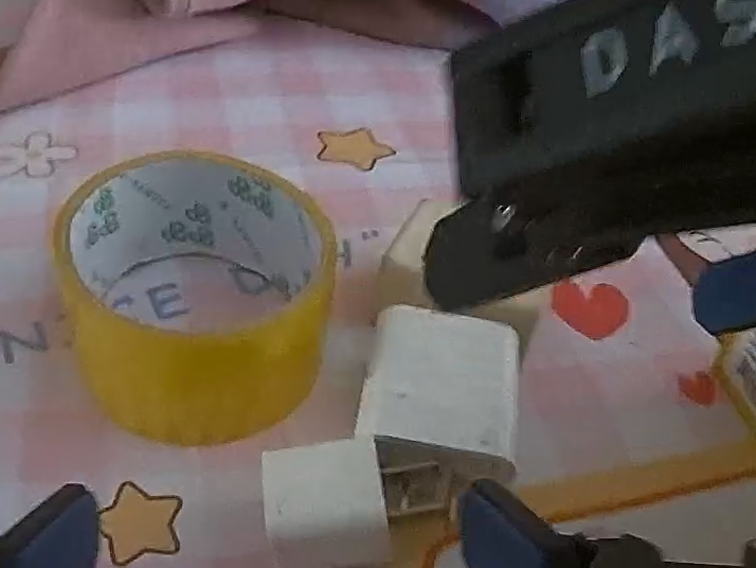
Which object, the yellow tape roll or the small white cube at (325, 513), has the smaller real-world dimensions?
The small white cube.
Is the yellow tape roll to the left or right of the small white cube at (325, 513) in the image?
Left.
With respect to the yellow tape roll, does the small white cube at (325, 513) appear down or up in the frame?
Down.
